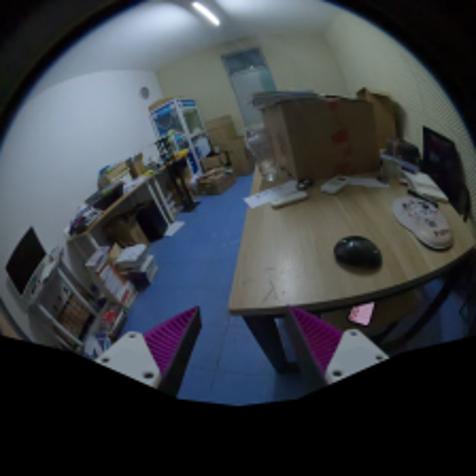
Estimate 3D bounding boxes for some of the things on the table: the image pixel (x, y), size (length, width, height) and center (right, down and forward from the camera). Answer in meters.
1. black computer mouse: [358, 249]; [0.107, 0.052, 0.032]; [0.232, 0.030, 0.302] m

